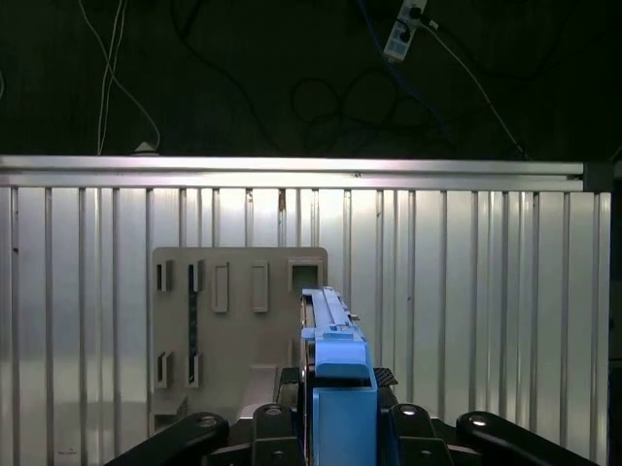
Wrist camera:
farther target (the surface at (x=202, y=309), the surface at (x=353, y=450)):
the surface at (x=202, y=309)
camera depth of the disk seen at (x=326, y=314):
18.4 centimetres
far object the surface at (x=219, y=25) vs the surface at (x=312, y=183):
the surface at (x=219, y=25)
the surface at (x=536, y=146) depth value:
133.7 centimetres
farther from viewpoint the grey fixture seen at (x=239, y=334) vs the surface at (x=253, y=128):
the surface at (x=253, y=128)
